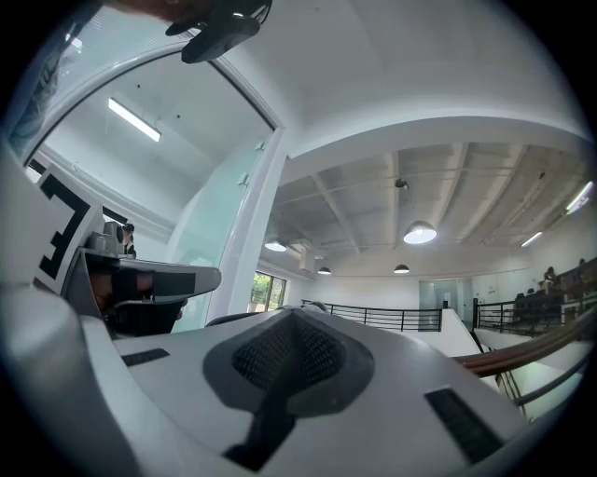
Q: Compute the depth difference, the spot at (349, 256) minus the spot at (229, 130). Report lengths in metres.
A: 5.42 m.
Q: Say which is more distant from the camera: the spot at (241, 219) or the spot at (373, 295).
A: The spot at (373, 295).
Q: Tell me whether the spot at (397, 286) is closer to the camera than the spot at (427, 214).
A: Nope.
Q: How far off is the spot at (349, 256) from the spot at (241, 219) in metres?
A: 6.10 m.
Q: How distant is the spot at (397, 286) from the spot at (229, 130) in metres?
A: 6.46 m.
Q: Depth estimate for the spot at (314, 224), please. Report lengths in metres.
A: 4.44 m.
